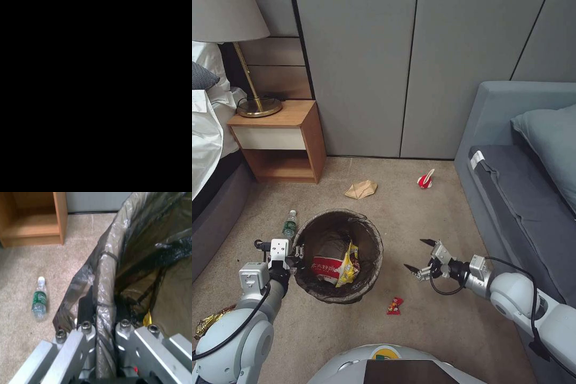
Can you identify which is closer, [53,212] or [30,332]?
[30,332]

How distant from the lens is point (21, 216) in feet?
2.962

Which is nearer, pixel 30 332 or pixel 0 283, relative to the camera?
pixel 30 332

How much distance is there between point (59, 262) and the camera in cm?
74.3

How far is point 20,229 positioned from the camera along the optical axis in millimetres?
814

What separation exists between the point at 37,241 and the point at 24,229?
9.7 cm

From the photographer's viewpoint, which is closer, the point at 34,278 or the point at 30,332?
the point at 30,332

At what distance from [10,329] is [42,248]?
43.3 centimetres

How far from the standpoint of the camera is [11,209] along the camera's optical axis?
875 millimetres

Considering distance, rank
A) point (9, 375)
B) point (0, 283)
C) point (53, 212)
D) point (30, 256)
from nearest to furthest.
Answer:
point (9, 375), point (0, 283), point (30, 256), point (53, 212)

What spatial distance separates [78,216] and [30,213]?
0.353 meters

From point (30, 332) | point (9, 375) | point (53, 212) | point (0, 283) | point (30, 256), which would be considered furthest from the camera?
point (53, 212)

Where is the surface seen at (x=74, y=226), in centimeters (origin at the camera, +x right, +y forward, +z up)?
(-15.5, 95.1, 33.3)

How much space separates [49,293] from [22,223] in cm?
49.5

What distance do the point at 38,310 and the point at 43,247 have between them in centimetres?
40.7

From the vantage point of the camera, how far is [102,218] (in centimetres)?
102.8

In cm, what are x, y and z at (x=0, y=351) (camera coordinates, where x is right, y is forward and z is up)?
(-35.5, 46.5, -17.7)

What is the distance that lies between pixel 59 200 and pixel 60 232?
12.8cm

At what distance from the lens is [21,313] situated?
1.827 feet

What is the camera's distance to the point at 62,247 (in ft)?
2.687

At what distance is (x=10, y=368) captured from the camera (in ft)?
1.430

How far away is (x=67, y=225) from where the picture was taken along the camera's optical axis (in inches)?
37.86

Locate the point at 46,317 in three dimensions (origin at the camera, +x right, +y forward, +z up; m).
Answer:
(-0.212, 0.552, -0.094)
